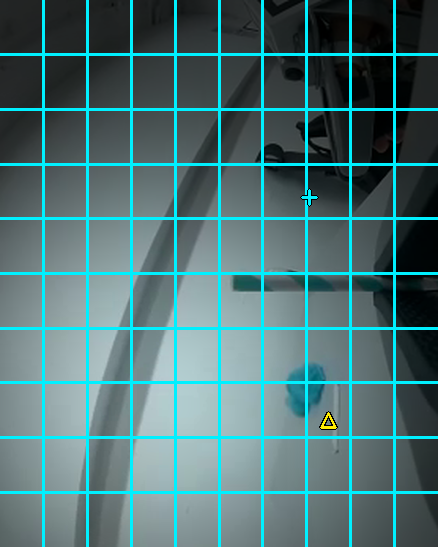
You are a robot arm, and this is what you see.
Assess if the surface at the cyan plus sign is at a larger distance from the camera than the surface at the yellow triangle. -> Yes
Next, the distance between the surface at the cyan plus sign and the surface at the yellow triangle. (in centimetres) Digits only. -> 128.5
